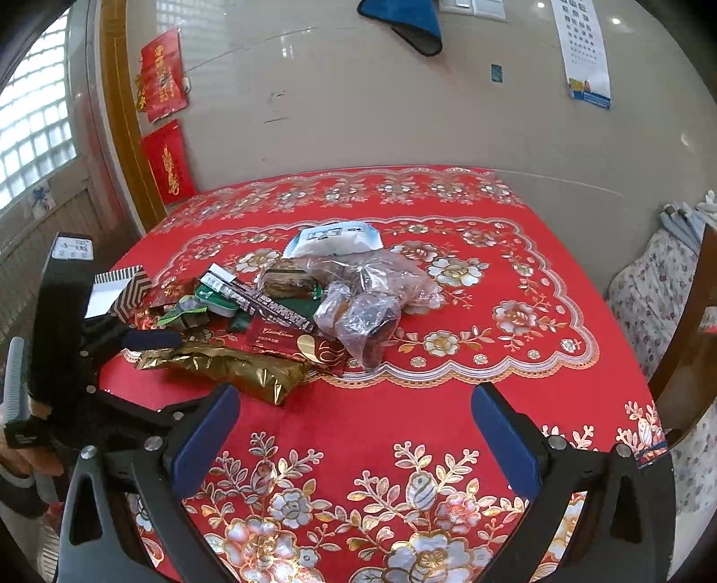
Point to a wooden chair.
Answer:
[689, 358]

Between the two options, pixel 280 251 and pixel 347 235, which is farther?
pixel 280 251

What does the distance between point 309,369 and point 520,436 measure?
170 millimetres

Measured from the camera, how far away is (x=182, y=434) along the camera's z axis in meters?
0.067

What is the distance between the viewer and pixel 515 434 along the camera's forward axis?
70 mm

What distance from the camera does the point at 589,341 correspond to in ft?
0.632

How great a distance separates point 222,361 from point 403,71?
26.14 inches

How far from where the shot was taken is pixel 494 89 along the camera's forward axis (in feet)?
1.470

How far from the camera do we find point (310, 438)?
0.172 metres

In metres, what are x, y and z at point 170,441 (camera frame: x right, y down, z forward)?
(-0.057, 0.043, 0.063)

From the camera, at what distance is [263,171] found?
649mm

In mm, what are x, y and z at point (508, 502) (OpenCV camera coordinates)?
(96, 125, 119)

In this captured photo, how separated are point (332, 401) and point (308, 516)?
0.284 ft

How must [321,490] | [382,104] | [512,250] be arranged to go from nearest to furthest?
1. [321,490]
2. [512,250]
3. [382,104]

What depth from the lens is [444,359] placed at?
0.685 ft

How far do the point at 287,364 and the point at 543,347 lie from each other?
216 millimetres

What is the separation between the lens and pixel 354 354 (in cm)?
19.7

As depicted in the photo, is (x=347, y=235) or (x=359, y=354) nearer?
(x=359, y=354)
